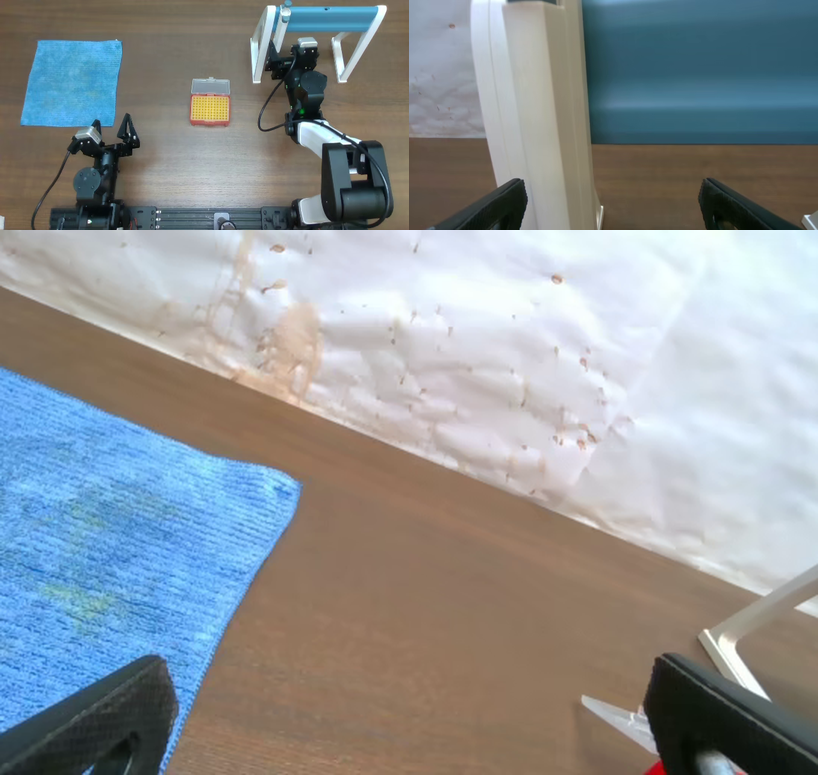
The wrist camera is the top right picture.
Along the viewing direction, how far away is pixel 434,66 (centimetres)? 42.9 cm
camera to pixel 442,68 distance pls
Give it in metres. 0.429 m
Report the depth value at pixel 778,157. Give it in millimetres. 368 mm
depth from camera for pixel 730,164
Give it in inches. 14.4 in
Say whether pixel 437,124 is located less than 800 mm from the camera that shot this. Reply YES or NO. YES
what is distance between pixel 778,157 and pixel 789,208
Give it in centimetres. 11.0 cm
